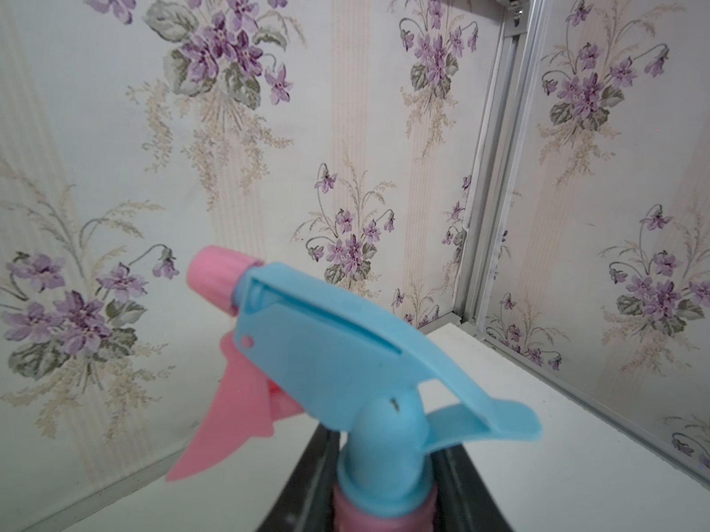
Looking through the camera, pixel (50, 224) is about 20.1 centimetres away.
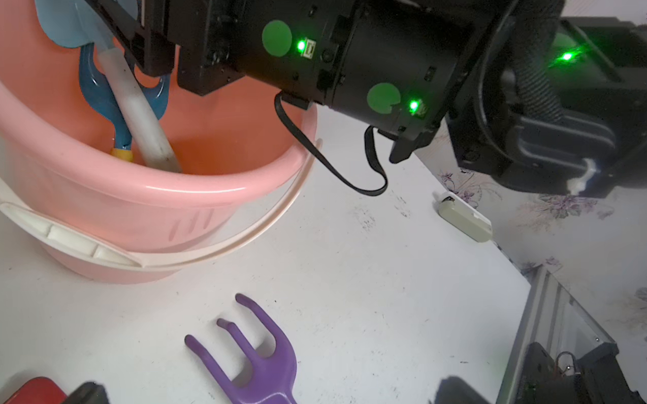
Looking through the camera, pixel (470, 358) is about 48.7 centimetres away.
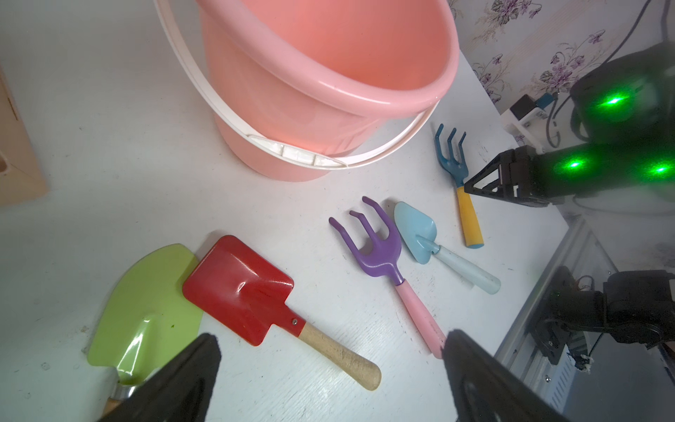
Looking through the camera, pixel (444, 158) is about 43.7 centimetres away.
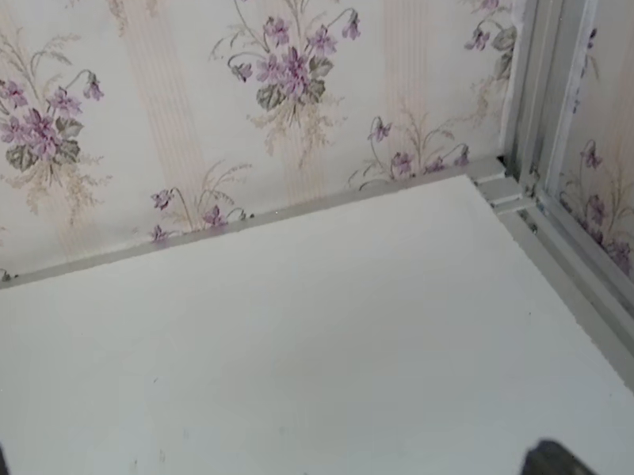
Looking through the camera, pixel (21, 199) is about 45.7 centimetres away.
